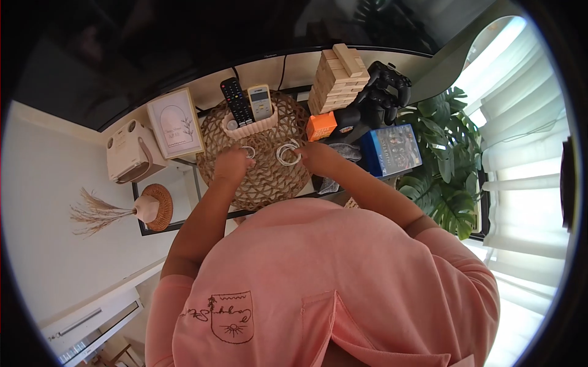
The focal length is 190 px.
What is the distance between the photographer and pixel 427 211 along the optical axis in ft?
2.083

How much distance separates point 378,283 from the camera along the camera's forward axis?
146 millimetres

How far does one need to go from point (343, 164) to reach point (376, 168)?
17.4 centimetres

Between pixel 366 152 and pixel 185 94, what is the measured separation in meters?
0.552

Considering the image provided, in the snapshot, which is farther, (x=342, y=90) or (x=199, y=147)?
(x=199, y=147)

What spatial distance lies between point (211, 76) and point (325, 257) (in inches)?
20.49

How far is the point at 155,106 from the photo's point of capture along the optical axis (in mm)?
413

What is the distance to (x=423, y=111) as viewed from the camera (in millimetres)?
576

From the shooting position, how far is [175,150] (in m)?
0.508

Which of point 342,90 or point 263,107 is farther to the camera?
point 263,107

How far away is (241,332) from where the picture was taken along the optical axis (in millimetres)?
120

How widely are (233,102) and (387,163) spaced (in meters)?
0.448

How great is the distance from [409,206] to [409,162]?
243 millimetres

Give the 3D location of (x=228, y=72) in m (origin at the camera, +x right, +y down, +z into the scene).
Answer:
(-0.165, -0.305, 0.431)

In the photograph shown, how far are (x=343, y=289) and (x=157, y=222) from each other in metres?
0.617

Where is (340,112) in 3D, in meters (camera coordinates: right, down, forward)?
(0.136, -0.189, 0.458)

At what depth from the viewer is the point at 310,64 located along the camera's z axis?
45.9 centimetres

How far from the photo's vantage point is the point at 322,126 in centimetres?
46.5

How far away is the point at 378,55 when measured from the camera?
0.485 m

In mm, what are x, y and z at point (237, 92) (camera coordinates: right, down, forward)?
(-127, -226, 412)
